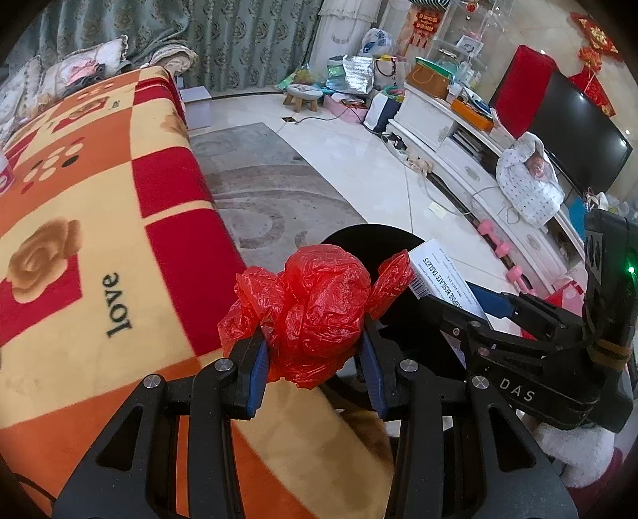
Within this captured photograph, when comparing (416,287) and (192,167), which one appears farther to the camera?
(192,167)

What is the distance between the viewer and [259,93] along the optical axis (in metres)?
1.640

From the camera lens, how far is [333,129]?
1431mm

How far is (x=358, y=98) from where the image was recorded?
1.554 meters

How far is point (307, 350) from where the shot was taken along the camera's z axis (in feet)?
0.291

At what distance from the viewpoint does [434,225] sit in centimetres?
109.0

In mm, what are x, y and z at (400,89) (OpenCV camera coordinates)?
(602, -1227, 1368)

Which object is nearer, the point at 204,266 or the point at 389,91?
the point at 204,266

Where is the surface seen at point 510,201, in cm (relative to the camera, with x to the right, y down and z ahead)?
(101.4, -31.4, 95.8)

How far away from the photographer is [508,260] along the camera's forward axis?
1.074m

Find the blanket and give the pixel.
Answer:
(99, 224)

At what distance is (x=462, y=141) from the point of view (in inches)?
44.60

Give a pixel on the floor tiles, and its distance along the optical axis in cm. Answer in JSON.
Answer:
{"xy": [359, 168], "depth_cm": 121.4}

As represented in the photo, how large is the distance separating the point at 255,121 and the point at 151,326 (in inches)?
58.53

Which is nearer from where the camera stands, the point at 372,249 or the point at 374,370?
the point at 374,370

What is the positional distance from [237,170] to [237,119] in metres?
0.590

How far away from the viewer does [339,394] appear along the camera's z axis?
16.8cm

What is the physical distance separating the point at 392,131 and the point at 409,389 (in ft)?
5.692

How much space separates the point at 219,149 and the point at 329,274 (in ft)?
3.915
